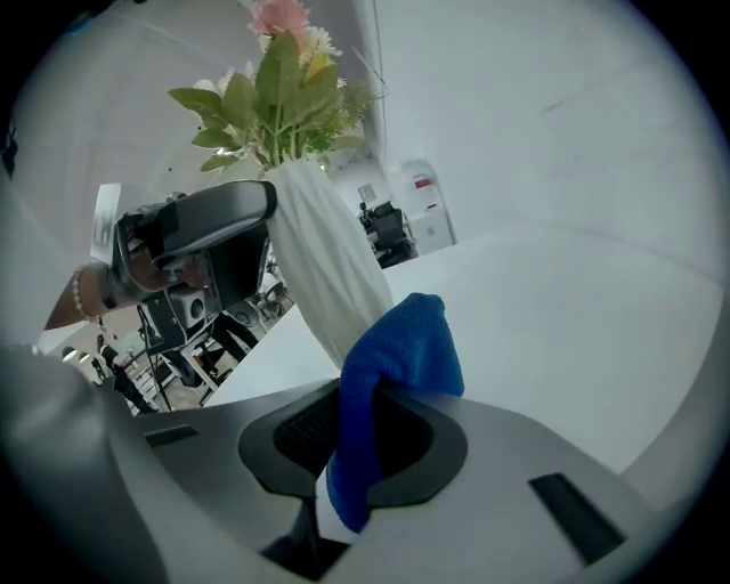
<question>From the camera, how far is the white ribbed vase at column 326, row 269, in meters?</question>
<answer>0.101 m.</answer>
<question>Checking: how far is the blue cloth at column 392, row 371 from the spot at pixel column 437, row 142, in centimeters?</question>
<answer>138.5 cm.</answer>
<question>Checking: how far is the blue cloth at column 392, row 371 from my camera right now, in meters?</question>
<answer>0.088 m.</answer>
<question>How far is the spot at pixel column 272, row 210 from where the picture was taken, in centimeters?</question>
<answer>9.1 cm.</answer>
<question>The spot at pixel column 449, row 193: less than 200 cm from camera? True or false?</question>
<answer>True.</answer>
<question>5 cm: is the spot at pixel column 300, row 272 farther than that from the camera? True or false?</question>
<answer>True.</answer>
